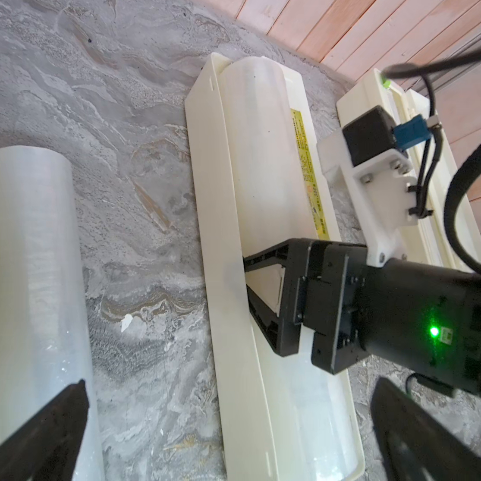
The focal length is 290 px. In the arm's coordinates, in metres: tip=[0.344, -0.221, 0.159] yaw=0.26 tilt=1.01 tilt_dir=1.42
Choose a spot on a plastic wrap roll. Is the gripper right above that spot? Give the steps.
Plastic wrap roll: pixel (43, 350)
Spot straight below the gripper: (120, 379)
Gap right in the image ≈ -0.052 m
Gap up in the image ≈ 0.015 m
Image right, in the arm's axes = (cos(yaw), sin(yaw)) = (cos(0.26), sin(0.26)) = (0.966, 0.257)
Image up, in the arm's axes = (-sin(yaw), cos(yaw)) = (-0.257, 0.966)
Move = gap right × image right + gap up × image up = -0.052 × (0.966, 0.257) + 0.015 × (-0.257, 0.966) = (-0.054, 0.001) m
New position = tip + move = (0.344, -0.221) + (-0.054, 0.001) = (0.290, -0.220) m
Length of the move = √((-0.054)² + 0.001²) = 0.054 m
Lined up (within 0.02 m)? 0.054 ≥ 0.02, so no
